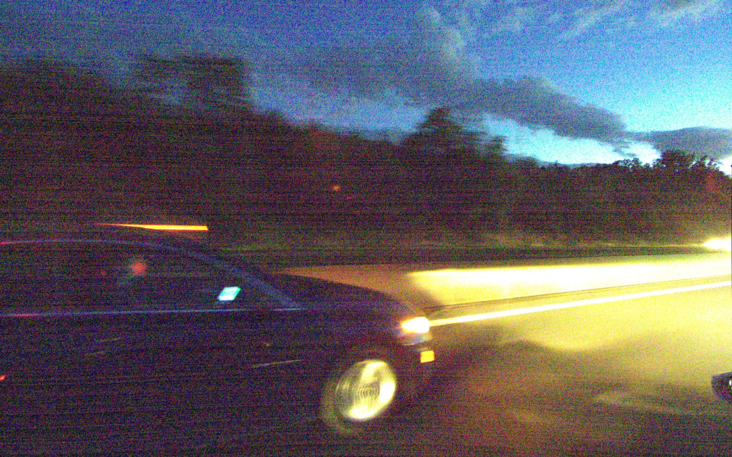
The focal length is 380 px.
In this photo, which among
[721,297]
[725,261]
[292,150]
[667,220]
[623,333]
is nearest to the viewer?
[623,333]

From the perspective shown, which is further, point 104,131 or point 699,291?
point 104,131

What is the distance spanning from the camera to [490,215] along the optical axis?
4181cm

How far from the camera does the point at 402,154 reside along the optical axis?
45.5m

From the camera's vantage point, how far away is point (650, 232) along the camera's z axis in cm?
6230

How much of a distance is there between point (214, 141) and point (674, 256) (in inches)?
1221

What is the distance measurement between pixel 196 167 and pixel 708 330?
26946 millimetres

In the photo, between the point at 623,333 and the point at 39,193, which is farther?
the point at 39,193

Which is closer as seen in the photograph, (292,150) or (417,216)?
(292,150)

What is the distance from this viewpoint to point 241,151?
28.8 metres

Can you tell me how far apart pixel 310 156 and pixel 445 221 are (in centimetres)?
1502

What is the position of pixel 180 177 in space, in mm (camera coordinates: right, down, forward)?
(-13303, -3668, 26501)

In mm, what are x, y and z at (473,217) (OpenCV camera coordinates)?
(10984, -1369, 39279)

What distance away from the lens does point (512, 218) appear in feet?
147

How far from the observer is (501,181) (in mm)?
39919

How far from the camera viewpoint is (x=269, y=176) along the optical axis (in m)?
33.3

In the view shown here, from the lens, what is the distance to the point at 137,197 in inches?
980

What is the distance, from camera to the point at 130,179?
25.9 metres

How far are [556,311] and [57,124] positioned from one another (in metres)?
28.6

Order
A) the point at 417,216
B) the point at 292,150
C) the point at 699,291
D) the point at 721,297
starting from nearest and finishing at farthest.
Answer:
the point at 721,297, the point at 699,291, the point at 292,150, the point at 417,216

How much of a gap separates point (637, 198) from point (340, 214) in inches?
2396

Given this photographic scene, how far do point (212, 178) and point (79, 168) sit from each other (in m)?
8.19

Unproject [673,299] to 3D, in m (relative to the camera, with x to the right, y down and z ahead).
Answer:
(7.11, 1.52, 8.75)
